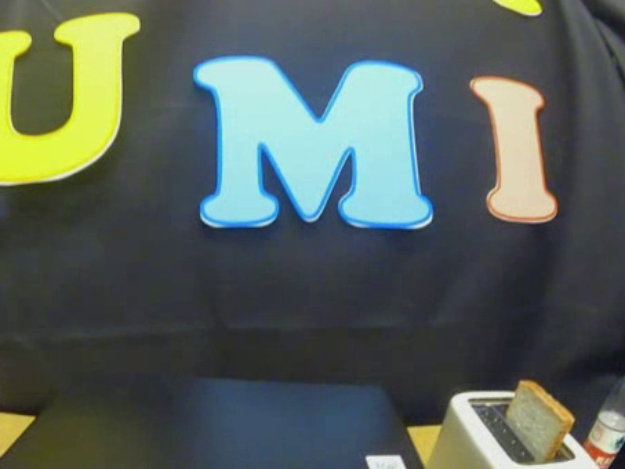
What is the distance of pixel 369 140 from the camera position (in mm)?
705

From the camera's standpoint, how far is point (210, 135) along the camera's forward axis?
2.117 ft

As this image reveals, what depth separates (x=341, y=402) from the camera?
38.2 cm

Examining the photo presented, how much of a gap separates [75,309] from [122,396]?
1.026ft

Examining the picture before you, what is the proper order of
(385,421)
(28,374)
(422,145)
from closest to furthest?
(385,421) → (28,374) → (422,145)

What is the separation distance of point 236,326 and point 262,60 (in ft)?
1.602

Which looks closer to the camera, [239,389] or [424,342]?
[239,389]

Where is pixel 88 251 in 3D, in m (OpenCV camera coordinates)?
(-0.327, 0.021, 0.599)

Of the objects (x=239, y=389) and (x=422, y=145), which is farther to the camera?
(x=422, y=145)

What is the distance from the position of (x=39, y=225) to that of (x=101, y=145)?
6.65 inches

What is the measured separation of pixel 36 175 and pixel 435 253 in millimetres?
648

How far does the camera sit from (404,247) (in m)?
0.726

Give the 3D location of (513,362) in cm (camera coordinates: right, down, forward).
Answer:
(42.4, 25.7, 79.9)

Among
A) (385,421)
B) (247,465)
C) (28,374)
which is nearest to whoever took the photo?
(247,465)

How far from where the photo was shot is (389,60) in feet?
2.344

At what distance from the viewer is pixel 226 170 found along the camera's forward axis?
65.2 centimetres

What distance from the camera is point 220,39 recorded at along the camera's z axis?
0.646 meters

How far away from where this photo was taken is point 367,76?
2.311ft

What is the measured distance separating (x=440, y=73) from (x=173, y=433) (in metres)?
0.766

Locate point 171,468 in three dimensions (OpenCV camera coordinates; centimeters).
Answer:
(-8.7, 17.6, 24.4)

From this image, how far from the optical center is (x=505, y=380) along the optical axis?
0.797 metres

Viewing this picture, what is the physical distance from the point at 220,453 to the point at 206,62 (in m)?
0.621

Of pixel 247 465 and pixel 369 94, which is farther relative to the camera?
pixel 369 94
